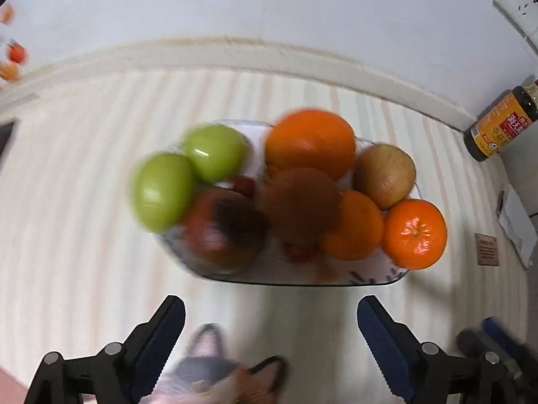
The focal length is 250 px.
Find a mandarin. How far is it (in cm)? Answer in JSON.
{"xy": [414, 234], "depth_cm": 17.9}
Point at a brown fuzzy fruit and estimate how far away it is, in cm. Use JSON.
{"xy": [300, 206], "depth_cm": 15.6}
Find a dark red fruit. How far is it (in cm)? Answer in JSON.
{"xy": [224, 230], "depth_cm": 16.0}
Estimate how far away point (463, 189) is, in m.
0.295
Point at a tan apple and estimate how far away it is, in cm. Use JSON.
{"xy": [386, 176], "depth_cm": 19.9}
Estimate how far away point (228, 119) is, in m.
0.267
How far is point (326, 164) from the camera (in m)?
0.187
